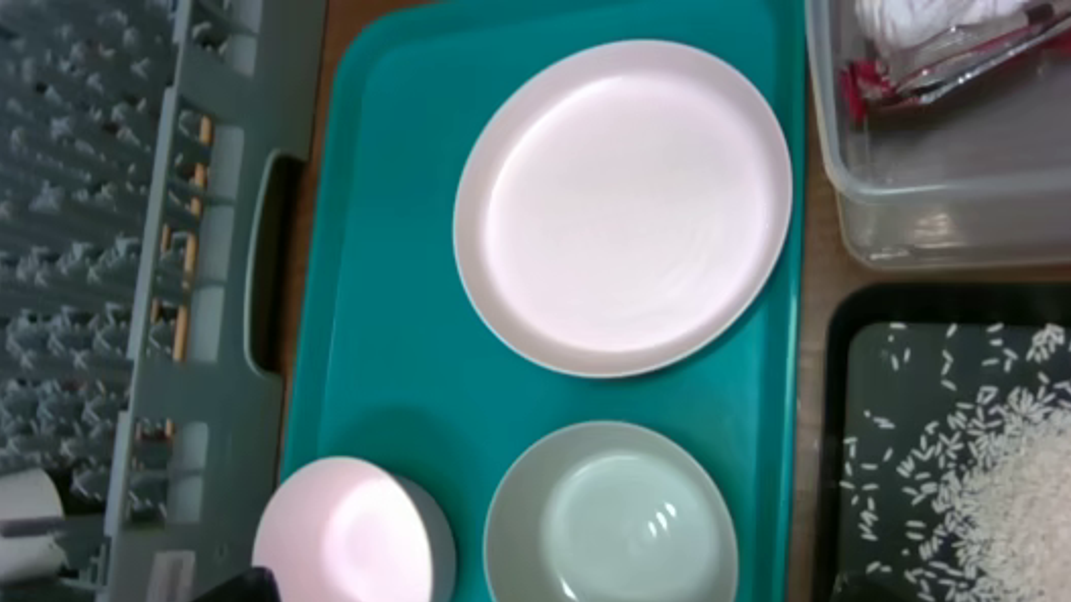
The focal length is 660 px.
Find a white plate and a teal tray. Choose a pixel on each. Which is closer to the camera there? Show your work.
White plate: pixel (622, 214), depth: about 36.7 cm
Teal tray: pixel (419, 397), depth: about 40.5 cm
Compare the depths: 36.7 < 40.5
Closer: white plate
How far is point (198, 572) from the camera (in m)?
0.39
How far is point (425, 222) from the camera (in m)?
0.42
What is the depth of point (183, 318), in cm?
39.3
